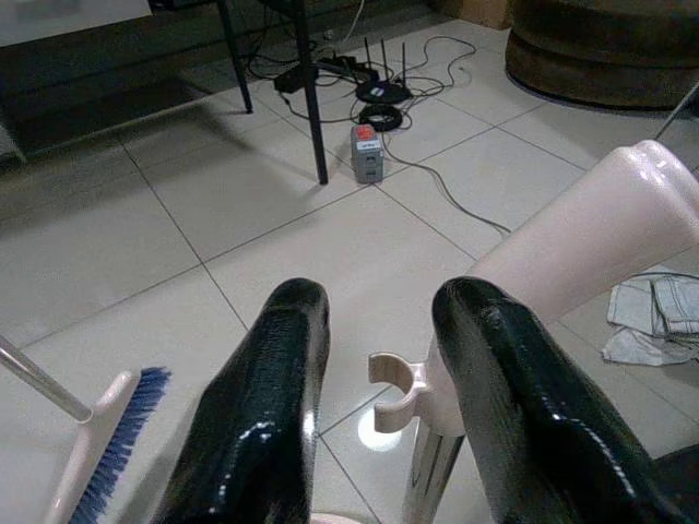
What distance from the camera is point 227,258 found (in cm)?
112.8

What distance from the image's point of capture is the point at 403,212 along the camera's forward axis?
3.970 feet

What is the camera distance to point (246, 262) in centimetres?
111.4

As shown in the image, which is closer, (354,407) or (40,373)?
(40,373)

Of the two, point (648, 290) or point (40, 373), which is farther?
point (648, 290)

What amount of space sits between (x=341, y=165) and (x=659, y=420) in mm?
1014

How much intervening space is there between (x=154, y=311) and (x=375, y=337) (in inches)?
20.21

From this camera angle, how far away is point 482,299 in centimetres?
8.2

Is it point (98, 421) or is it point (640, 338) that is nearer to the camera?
point (98, 421)

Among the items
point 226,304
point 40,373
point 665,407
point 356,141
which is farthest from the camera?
point 356,141

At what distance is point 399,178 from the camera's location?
132.0 centimetres

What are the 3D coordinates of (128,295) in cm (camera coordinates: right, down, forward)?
(-53.4, 8.9, 105.9)

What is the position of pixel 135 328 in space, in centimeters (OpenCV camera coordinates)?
(-48.0, 15.6, 98.7)

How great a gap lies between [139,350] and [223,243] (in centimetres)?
34.5

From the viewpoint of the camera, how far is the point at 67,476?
587mm

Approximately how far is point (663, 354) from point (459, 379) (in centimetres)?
98.5

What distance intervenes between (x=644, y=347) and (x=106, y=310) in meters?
1.161

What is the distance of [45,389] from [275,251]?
2.160 ft

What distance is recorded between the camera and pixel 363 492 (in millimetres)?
735

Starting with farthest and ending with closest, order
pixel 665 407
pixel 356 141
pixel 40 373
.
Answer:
pixel 356 141
pixel 665 407
pixel 40 373

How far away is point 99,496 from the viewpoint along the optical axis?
617mm

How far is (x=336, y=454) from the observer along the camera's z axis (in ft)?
2.555

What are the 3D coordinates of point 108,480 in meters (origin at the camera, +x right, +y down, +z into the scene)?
(-0.345, 0.317, 0.629)
